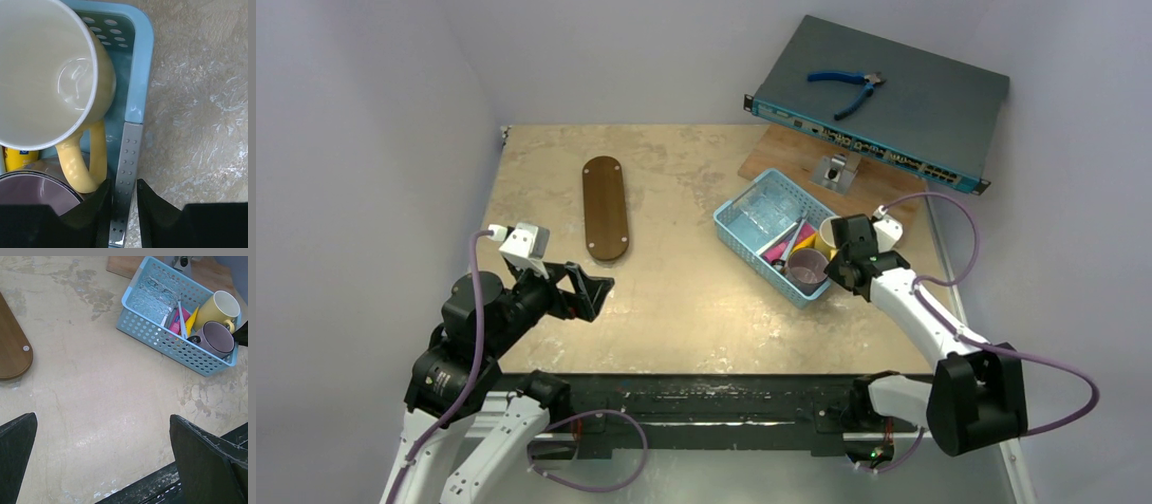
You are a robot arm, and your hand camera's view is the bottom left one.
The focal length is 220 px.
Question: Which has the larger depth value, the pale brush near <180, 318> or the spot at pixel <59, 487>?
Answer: the pale brush near <180, 318>

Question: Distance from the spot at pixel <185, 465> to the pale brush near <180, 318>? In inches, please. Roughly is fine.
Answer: 21 inches

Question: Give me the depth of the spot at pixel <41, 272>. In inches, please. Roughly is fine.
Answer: 21 inches

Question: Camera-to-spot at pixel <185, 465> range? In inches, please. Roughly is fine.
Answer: 5 inches

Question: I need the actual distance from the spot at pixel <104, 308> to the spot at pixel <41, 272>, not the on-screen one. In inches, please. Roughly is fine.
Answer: 7 inches

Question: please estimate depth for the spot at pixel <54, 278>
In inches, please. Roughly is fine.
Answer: 22 inches

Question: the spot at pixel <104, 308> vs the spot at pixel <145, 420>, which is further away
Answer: the spot at pixel <104, 308>

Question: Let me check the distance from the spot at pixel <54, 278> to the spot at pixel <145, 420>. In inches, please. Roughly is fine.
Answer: 16 inches

